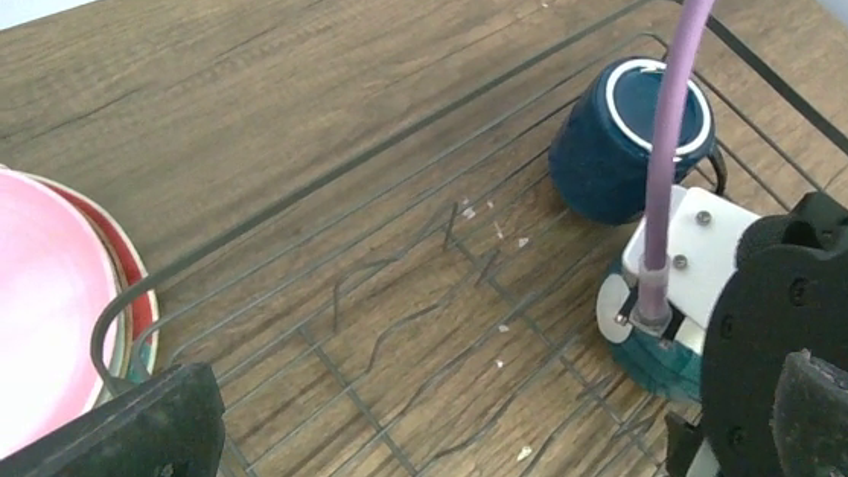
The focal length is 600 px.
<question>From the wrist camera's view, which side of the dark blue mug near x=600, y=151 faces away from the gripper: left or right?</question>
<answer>right</answer>
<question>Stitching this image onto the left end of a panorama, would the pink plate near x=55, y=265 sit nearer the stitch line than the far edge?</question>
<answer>no</answer>
